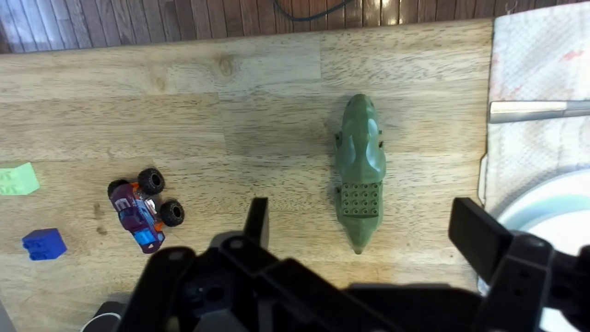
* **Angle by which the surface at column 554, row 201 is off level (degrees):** 6
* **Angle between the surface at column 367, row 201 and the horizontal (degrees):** 3
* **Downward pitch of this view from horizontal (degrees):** 67
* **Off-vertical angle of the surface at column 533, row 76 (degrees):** 82
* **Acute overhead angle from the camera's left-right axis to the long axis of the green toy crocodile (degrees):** 87
